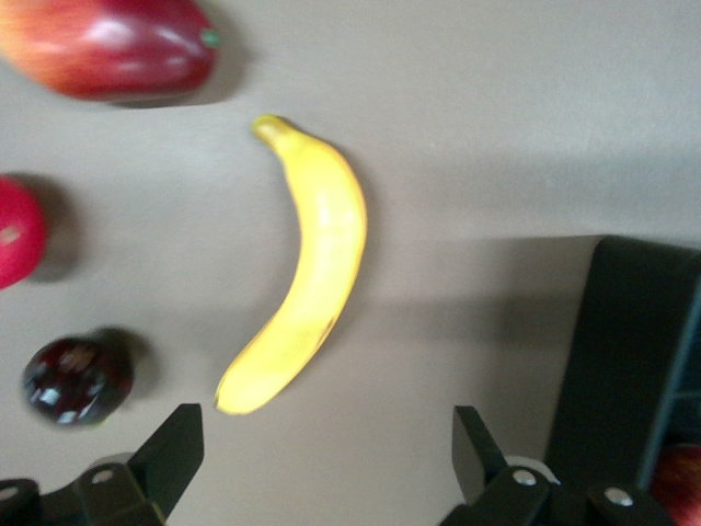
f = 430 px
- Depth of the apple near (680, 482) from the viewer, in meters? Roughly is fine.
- approx. 0.25 m
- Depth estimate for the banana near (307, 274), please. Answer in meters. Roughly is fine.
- approx. 0.24 m
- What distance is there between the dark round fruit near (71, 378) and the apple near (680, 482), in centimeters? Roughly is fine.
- approx. 37 cm
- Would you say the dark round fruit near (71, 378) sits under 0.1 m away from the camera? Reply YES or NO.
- NO
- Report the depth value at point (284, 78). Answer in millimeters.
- approx. 254 mm
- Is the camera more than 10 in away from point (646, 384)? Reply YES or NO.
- NO
